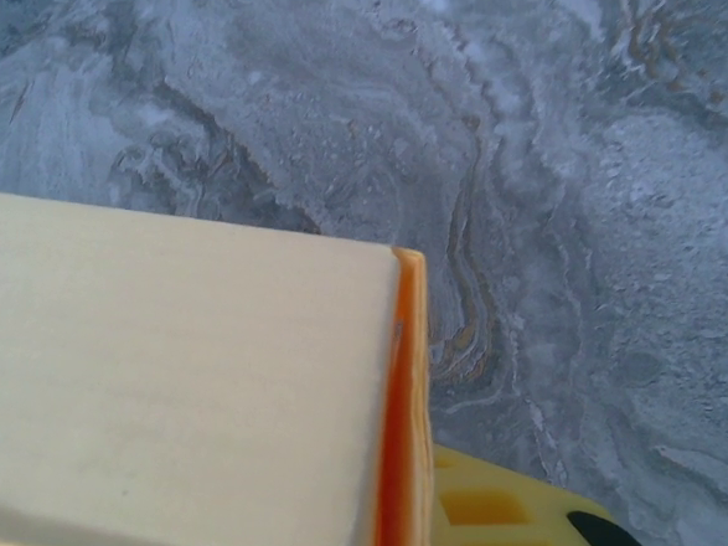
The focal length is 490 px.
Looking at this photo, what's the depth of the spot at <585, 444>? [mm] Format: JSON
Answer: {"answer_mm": 150}
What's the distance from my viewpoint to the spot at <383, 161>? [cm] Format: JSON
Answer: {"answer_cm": 23.1}
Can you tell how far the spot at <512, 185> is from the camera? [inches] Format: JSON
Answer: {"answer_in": 7.9}
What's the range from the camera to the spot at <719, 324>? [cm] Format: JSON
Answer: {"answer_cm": 15.1}
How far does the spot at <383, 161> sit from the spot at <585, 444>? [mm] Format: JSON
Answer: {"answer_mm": 146}
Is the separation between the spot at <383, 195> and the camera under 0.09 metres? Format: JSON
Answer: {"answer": false}
